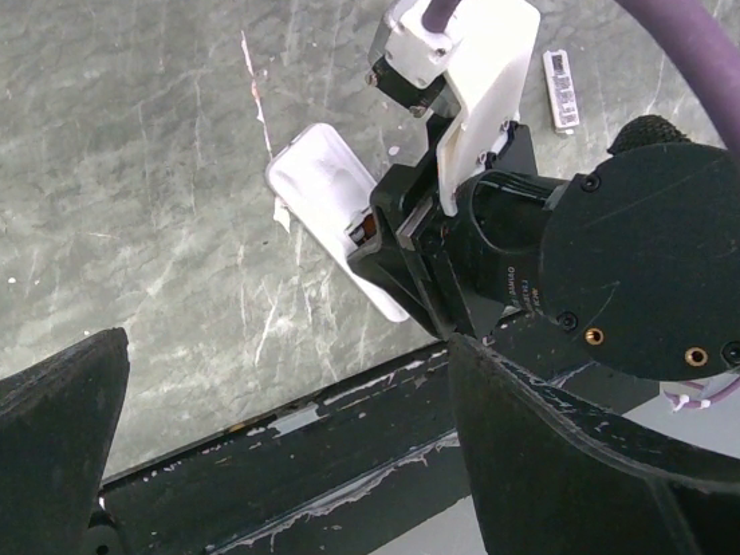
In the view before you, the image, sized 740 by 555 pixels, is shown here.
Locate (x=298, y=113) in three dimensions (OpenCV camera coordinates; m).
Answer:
(-0.043, -0.096, 0.337)

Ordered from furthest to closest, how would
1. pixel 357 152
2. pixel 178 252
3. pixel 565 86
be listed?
pixel 565 86
pixel 357 152
pixel 178 252

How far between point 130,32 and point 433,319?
21.0 centimetres

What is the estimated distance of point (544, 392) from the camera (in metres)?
0.10

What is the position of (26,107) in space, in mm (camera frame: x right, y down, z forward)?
(-166, -82, 261)

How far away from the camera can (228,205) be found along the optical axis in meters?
0.32

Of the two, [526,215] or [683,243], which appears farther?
[526,215]

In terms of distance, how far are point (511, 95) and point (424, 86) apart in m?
0.04

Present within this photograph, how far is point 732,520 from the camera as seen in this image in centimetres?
5.3

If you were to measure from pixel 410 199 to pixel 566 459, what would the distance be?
15.7 centimetres

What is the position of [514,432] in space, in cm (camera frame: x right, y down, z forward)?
(2.5, 2.7, 10.5)

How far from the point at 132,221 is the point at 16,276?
62mm

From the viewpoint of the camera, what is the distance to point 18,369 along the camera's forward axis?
272mm

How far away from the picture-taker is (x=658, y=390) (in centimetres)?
54.8

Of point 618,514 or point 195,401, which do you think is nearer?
point 618,514

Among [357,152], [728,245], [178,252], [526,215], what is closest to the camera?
[728,245]

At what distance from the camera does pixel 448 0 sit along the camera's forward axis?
0.551ft

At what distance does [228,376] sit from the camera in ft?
1.09

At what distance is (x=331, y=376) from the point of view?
369mm

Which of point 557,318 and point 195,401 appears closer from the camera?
point 557,318

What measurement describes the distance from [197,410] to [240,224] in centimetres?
11.0

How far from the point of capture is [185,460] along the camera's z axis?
0.32 m

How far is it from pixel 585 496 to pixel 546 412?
18 mm
